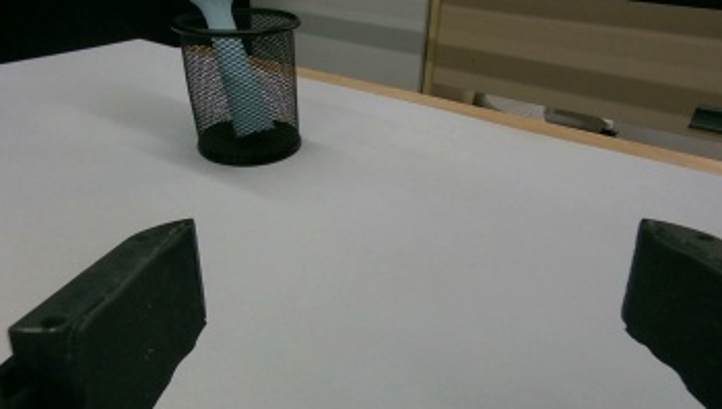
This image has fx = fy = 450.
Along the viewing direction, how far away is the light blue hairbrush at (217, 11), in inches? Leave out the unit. 13.3
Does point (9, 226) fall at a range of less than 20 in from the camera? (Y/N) Y
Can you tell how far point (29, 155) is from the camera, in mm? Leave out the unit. 343
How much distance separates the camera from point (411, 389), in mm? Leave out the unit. 181
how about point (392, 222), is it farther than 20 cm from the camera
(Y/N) Y
